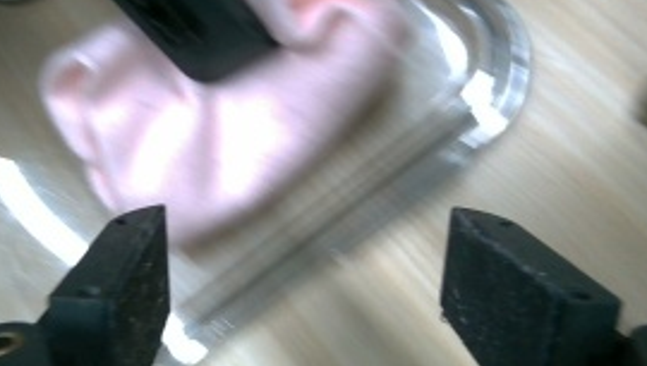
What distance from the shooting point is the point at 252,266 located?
14.3cm

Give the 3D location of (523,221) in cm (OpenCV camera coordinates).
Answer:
(5.1, 1.0, 14.1)

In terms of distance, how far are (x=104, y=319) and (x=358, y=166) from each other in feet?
0.316

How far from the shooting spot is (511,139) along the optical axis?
0.146 metres

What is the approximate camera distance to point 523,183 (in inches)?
5.64

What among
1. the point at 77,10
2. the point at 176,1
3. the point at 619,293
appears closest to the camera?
the point at 176,1

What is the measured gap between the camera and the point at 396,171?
0.147 metres

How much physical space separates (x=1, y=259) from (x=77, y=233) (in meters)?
0.027

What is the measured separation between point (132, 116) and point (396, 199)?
0.078 metres

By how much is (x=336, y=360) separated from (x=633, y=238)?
8.0cm

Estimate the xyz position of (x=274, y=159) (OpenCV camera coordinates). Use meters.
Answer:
(-0.014, -0.006, 0.141)

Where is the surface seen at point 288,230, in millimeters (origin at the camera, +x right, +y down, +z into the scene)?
(-10, 13, 145)

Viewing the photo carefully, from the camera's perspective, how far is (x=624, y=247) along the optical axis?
0.449 feet

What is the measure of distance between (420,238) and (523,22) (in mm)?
68

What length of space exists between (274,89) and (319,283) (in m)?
0.053

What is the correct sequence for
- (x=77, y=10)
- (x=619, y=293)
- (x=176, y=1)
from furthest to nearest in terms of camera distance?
(x=77, y=10) → (x=619, y=293) → (x=176, y=1)

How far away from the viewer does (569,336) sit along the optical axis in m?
0.070

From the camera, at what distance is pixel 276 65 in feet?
0.455

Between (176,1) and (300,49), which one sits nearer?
(176,1)

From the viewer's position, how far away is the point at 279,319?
0.455ft

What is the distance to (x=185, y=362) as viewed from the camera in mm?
138

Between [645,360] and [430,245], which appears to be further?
[430,245]
